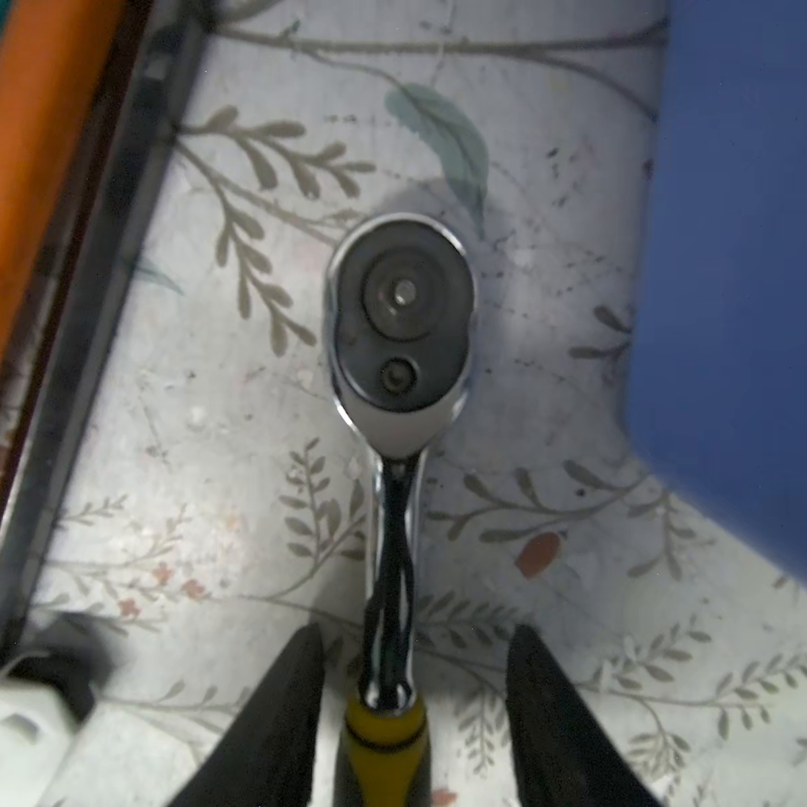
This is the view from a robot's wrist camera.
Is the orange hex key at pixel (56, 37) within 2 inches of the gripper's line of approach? No.
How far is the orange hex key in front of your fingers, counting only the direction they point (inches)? 0.6 inches.
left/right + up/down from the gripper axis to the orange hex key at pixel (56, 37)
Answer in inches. Left: 1.9 inches / up: 4.0 inches.
